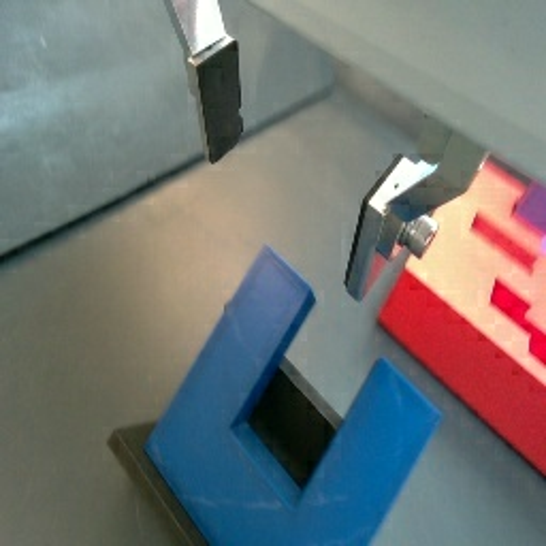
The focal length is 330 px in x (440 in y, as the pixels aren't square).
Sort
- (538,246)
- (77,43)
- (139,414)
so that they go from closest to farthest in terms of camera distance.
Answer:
(139,414), (77,43), (538,246)

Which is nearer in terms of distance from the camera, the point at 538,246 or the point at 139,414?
the point at 139,414

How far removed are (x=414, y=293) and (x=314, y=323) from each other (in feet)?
0.26

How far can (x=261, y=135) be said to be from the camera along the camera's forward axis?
41.6 cm

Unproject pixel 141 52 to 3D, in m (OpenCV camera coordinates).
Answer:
(-0.120, -0.158, 0.316)

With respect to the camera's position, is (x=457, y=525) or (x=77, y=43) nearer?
(x=457, y=525)

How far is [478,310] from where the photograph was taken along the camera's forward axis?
248mm

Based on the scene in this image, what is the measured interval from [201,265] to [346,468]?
0.18 m

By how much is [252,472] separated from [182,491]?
35mm

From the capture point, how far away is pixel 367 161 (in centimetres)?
44.6

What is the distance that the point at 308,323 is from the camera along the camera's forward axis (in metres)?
0.28

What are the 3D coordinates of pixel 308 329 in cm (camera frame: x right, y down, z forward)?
(3.4, 3.5, 27.1)

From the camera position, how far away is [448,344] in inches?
10.07

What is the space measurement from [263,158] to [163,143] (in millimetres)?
117

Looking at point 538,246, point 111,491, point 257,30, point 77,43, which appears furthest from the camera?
point 257,30

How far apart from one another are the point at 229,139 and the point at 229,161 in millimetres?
203

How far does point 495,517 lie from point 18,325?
0.33 m

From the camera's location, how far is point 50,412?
0.633ft

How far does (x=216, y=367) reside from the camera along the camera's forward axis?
0.16 metres

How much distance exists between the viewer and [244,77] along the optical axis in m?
0.41

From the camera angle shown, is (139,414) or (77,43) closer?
(139,414)

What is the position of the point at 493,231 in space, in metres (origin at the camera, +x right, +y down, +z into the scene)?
(0.225, -0.031, 0.327)

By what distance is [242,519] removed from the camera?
149mm
